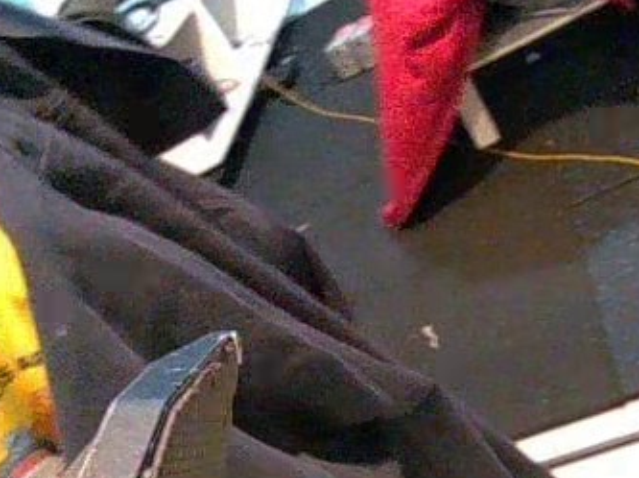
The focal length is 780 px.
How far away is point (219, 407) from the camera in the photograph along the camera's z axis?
105 millimetres

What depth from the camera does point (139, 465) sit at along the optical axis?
3.24 inches

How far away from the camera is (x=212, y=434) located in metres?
0.100

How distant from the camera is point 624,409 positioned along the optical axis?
3.297ft

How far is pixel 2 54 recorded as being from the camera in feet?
1.037

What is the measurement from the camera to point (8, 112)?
28.9 centimetres

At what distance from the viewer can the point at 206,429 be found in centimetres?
9.9
